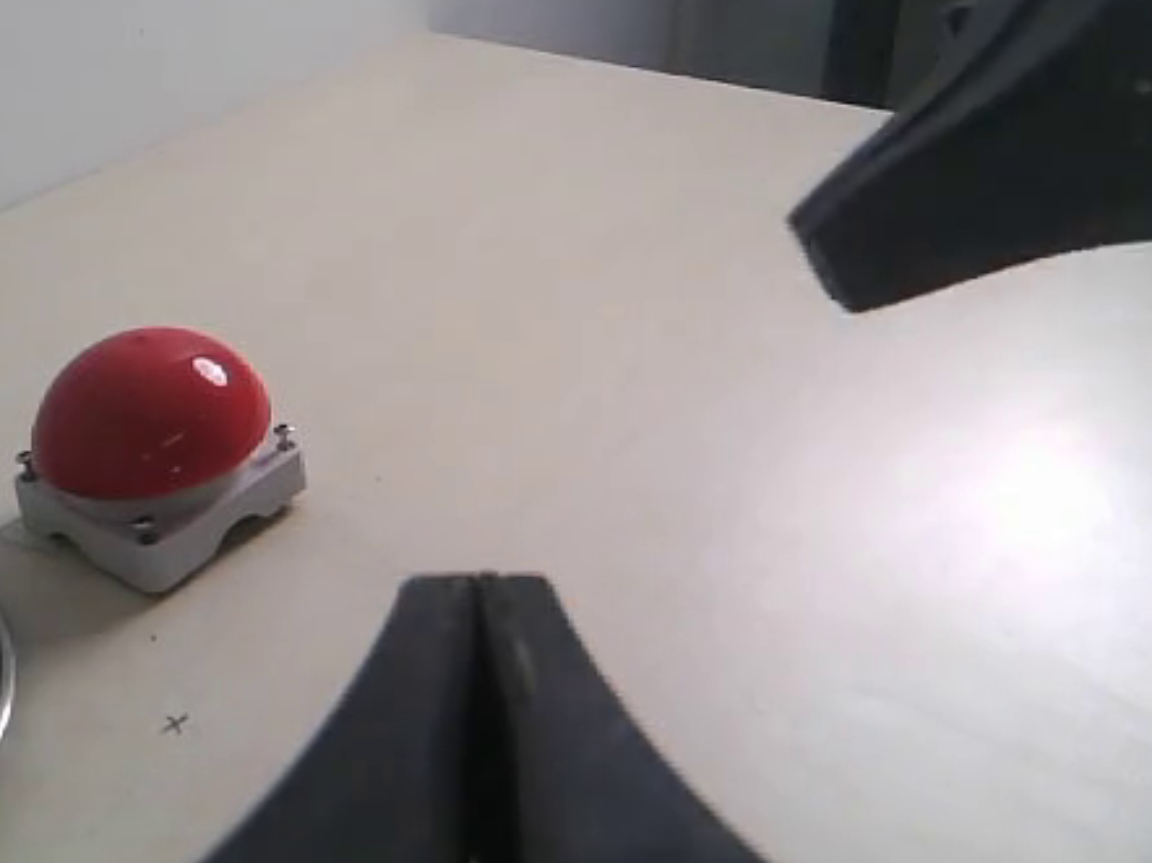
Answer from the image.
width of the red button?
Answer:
3.5 inches
